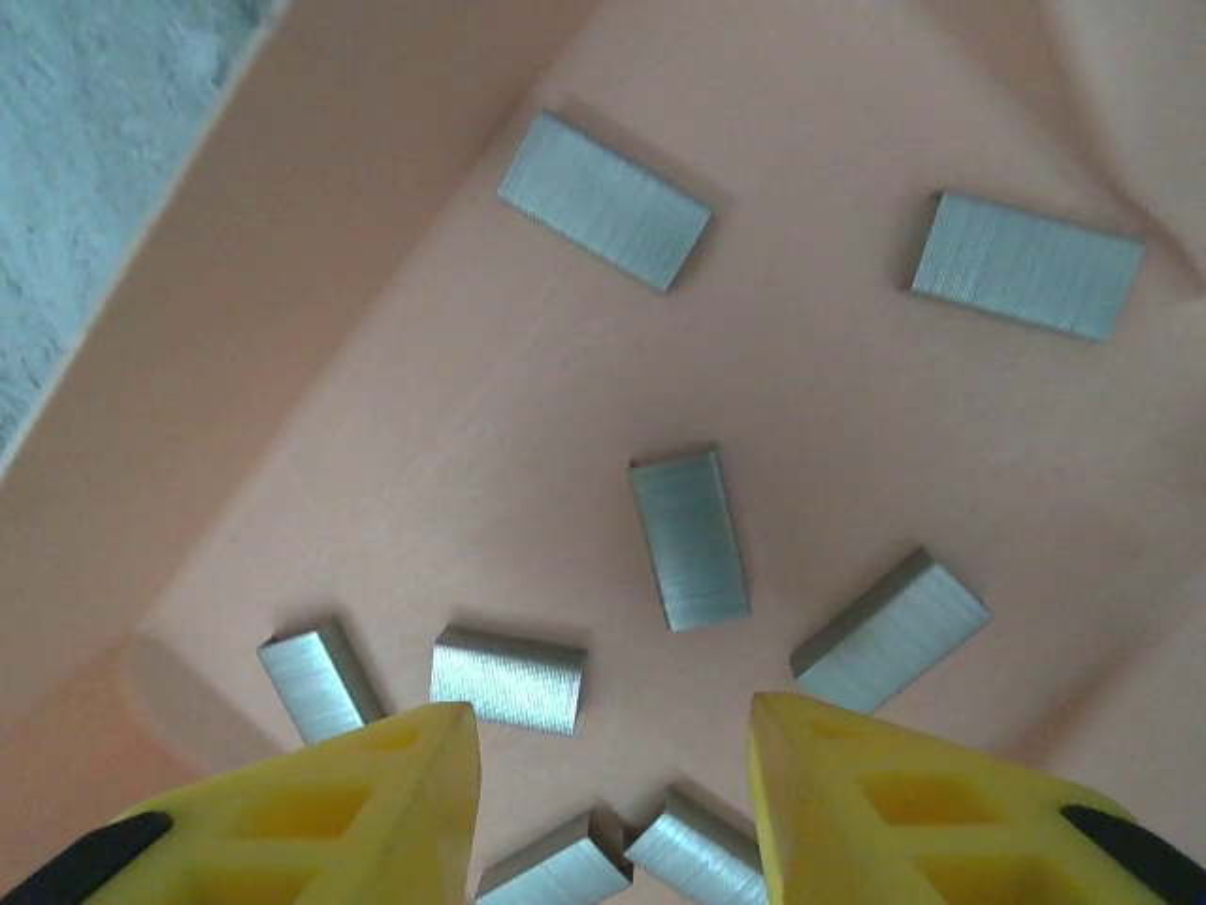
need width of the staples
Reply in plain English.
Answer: Somewhere near 1.3cm.
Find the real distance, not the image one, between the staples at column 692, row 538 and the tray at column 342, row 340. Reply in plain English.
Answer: 5.9cm
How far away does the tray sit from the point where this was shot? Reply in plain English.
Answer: The depth is 10.9cm.
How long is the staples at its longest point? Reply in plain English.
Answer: Roughly 2.7cm.
